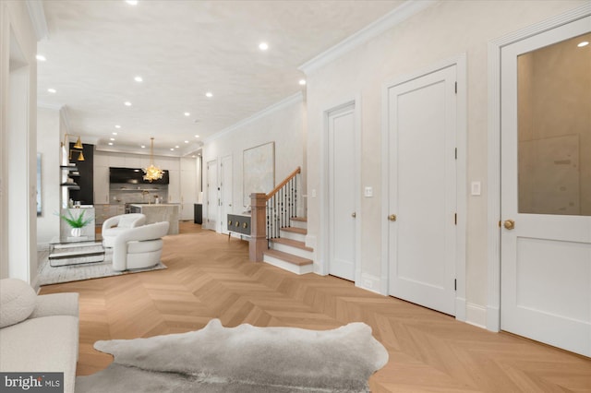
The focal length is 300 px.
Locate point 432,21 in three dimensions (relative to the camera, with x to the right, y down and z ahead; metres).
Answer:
(1.38, -1.76, 3.00)

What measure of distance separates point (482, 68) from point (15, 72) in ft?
15.0

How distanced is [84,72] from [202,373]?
515cm

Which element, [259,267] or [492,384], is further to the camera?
[259,267]

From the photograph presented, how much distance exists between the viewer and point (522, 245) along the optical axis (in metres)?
2.43

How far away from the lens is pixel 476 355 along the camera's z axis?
7.06ft

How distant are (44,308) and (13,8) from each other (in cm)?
261

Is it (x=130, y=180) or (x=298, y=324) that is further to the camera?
(x=130, y=180)

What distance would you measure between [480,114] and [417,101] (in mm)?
676

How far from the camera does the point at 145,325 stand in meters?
2.68

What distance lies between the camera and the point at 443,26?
115 inches

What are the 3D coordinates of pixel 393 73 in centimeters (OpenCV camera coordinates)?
(112, -140, 338)

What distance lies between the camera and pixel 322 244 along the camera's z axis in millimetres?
4383

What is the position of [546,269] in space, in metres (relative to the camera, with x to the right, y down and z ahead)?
(1.94, 0.57, 2.31)

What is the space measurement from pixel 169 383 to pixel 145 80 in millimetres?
4966

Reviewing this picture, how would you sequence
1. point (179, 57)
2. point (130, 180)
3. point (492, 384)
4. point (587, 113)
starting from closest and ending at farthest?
point (492, 384), point (587, 113), point (179, 57), point (130, 180)

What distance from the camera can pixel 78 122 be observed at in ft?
26.6

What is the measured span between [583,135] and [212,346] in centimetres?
315

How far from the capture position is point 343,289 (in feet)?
12.2

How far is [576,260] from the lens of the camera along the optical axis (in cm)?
217

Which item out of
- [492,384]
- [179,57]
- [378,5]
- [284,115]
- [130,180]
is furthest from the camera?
[130,180]

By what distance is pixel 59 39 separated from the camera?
3.80 meters

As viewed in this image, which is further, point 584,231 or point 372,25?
point 372,25
